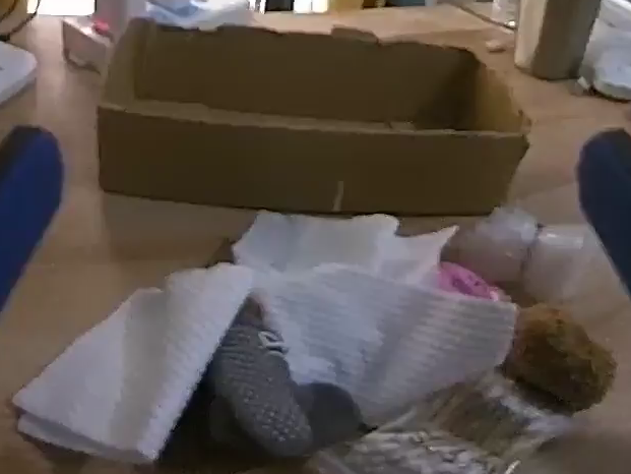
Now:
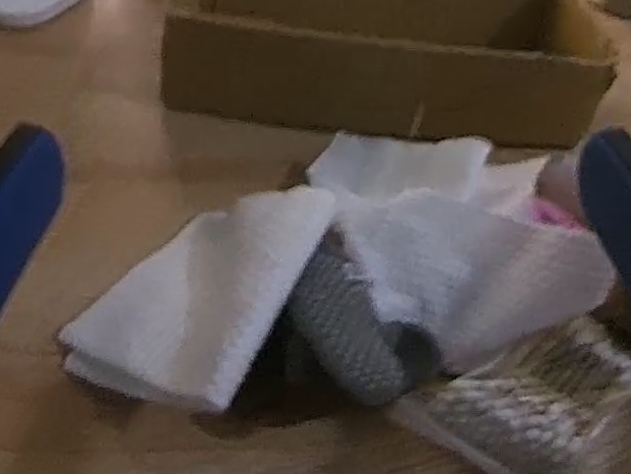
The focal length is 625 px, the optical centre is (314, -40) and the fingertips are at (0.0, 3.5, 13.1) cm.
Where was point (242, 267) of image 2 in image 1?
[168, 338]
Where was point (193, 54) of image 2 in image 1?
[123, 143]
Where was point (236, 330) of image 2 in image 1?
[163, 393]
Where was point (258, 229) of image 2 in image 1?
[182, 304]
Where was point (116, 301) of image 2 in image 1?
[61, 369]
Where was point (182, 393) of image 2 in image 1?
[118, 447]
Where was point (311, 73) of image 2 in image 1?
[237, 158]
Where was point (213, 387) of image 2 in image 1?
[144, 442]
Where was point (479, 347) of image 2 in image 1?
[392, 403]
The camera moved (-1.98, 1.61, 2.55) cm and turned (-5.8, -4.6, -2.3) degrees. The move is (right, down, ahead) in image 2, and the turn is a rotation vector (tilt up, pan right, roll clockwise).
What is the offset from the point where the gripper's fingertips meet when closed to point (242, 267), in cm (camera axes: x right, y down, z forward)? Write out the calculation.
In image 1: (168, 338)
Lens distortion: too large to triangulate
Depth ≈ 20.4 cm
Right of the camera ≈ -2.6 cm
Down from the camera ≈ 11.0 cm
From the fingertips = (right, down, depth) − fingertips = (-2.6, 11.0, 20.4) − (0.0, 3.5, 13.1) = (-2.6, 7.5, 7.3) cm
Would the fingertips close on that exact spot? no
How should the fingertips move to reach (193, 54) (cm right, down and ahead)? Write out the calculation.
In image 1: (123, 143)
Lens distortion: too large to triangulate
Depth ≈ 32.4 cm
Right of the camera ≈ -6.4 cm
Down from the camera ≈ 5.0 cm
From the fingertips = (right, down, depth) − fingertips = (-6.4, 5.0, 32.4) − (0.0, 3.5, 13.1) = (-6.4, 1.5, 19.3) cm
Would the fingertips close on that exact spot? no
